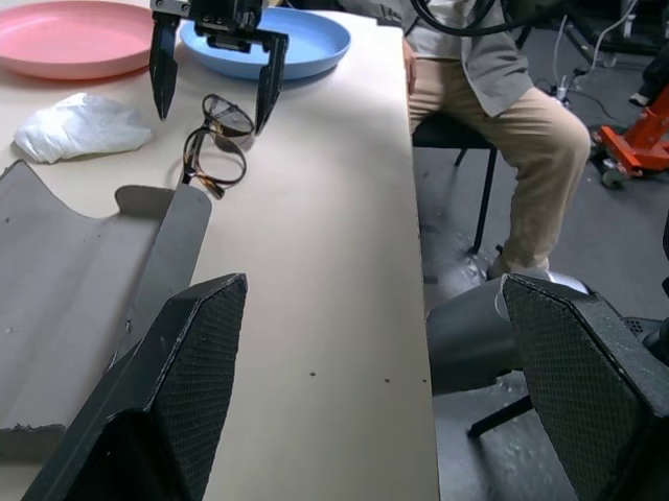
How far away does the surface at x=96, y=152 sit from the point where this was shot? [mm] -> Depth: 316mm.
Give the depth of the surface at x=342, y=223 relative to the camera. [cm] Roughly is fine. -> Estimated at 29cm.
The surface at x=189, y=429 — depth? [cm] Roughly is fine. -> Approximately 7cm.
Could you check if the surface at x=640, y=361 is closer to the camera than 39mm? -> Nope
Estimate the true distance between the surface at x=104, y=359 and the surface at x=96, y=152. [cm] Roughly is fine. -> 19cm or so.
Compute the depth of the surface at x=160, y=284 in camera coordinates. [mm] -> It's about 202mm away.
